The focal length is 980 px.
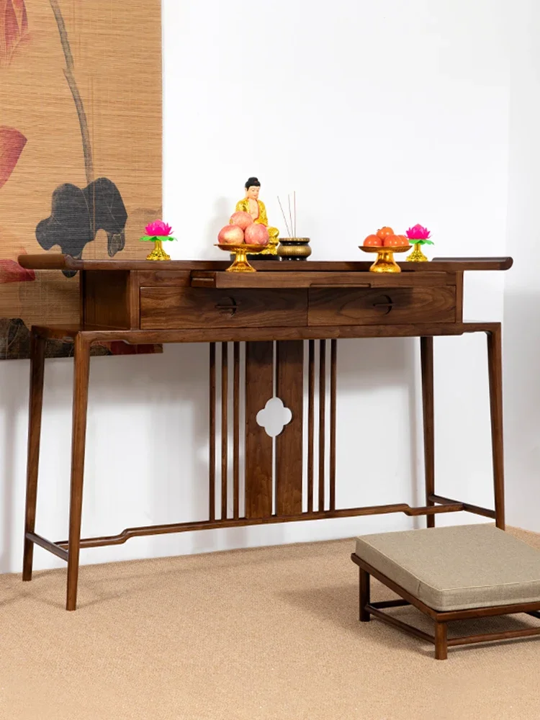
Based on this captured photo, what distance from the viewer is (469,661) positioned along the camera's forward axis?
2.40 meters

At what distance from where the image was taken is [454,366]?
3.88m

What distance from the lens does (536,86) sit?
376 centimetres

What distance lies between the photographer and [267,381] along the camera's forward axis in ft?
10.8

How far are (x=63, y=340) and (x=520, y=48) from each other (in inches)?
84.2

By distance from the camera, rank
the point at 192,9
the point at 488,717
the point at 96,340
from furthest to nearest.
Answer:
the point at 192,9 → the point at 96,340 → the point at 488,717

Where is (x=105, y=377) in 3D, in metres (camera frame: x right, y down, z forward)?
(-0.55, 0.06, 3.27)

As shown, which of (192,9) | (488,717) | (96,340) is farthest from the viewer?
(192,9)

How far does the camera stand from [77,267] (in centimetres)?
262

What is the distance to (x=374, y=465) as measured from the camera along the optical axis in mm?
3729

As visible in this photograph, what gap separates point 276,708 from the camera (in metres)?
2.13

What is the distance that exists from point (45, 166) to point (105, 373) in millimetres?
701

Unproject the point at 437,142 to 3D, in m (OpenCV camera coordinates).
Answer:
(0.64, -0.84, 3.76)

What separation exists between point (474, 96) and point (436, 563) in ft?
6.83

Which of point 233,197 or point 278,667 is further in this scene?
point 233,197

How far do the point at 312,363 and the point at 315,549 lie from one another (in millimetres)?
694

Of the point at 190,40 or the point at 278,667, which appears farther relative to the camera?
the point at 190,40

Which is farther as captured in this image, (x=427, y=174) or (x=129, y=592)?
(x=427, y=174)

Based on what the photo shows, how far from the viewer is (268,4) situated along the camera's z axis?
3410mm

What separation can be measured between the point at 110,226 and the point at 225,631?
1.35 m

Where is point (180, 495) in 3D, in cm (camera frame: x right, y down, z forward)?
(-31, 47, 341)

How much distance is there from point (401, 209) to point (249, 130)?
0.68 meters

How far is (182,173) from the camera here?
130 inches
